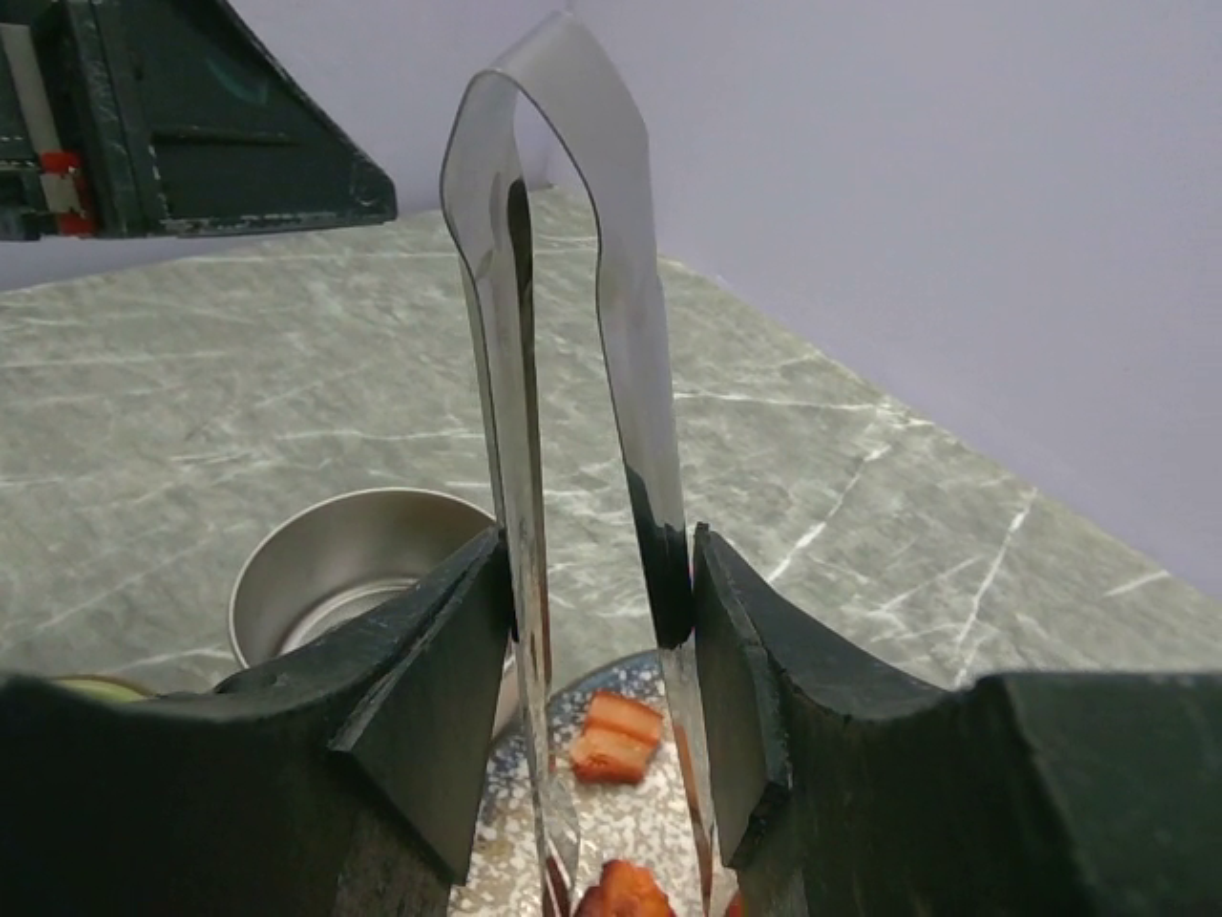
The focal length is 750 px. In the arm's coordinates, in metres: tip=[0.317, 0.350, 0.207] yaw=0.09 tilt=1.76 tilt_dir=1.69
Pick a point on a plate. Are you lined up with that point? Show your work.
Plate: at (638, 822)
Where the gripper would land, going straight down: (598, 547)
Offset right in the image ~ 0.040 m
Offset up in the image ~ 0.033 m, ignoring height (the point only appears below the landing spot because of the viewpoint)
Image right, in the arm's axes = (cos(yaw), sin(yaw)) = (cos(0.09), sin(0.09)) = (0.996, 0.090)
Image up, in the arm's axes = (-sin(yaw), cos(yaw)) = (-0.090, 0.996)
Move = offset right * image right + offset up * image up = 0.040 * (0.996, 0.090) + 0.033 * (-0.090, 0.996) = (0.037, 0.036) m
Goal = tip + move = (0.317, 0.350) + (0.037, 0.036) = (0.354, 0.386) m
Distance to move = sqrt(0.037**2 + 0.036**2) = 0.052 m
Lined up (within 0.02 m)? 0.052 >= 0.02, so no
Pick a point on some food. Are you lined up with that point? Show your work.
Food: at (617, 744)
Where the gripper would land, going straight down: (598, 547)
Offset right in the image ~ 0.029 m
Offset up in the image ~ 0.058 m, ignoring height (the point only appears below the landing spot because of the viewpoint)
Image right, in the arm's axes = (cos(yaw), sin(yaw)) = (cos(0.09), sin(0.09)) = (0.996, 0.090)
Image up, in the arm's axes = (-sin(yaw), cos(yaw)) = (-0.090, 0.996)
Move = offset right * image right + offset up * image up = 0.029 * (0.996, 0.090) + 0.058 * (-0.090, 0.996) = (0.024, 0.060) m
Goal = tip + move = (0.317, 0.350) + (0.024, 0.060) = (0.341, 0.410) m
Distance to move = sqrt(0.024**2 + 0.060**2) = 0.065 m
Lined up (within 0.02 m)? 0.065 >= 0.02, so no
